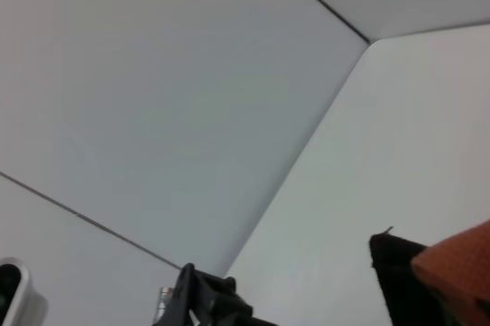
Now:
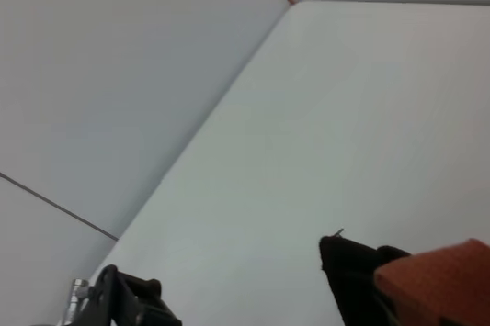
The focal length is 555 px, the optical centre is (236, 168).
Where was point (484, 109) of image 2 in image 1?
out of view
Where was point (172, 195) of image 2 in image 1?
[261, 238]
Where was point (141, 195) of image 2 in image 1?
[233, 241]
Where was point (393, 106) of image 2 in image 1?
[475, 128]
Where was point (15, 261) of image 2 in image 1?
[120, 309]
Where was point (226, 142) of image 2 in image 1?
[310, 182]
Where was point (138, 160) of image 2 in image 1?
[228, 206]
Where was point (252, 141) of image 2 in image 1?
[335, 179]
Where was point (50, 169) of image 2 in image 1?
[147, 220]
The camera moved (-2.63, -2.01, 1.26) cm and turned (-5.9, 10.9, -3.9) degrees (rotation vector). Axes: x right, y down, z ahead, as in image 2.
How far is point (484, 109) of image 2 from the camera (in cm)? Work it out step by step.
In image 1: out of view, so can't triangulate
Estimated depth ~ 44.7 cm
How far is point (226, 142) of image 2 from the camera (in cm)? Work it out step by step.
In image 1: (310, 182)
Lens distortion: small
Corrected for the turn = (310, 182) rotated by (5.9, -10.9, 3.9) degrees = (205, 126)
Disparity in x = 205 - 226 = -21 px
Pixels from centre = 205 - 236 = -31 px
Depth = (focal length * move right - pixels from centre * move ahead) / disparity = (555 * (-2.63) - (-31) * 1.26) / (-21) = (-1459.65 - (-39.06)) / (-21) = -1420.59 / (-21) = 67.6 cm
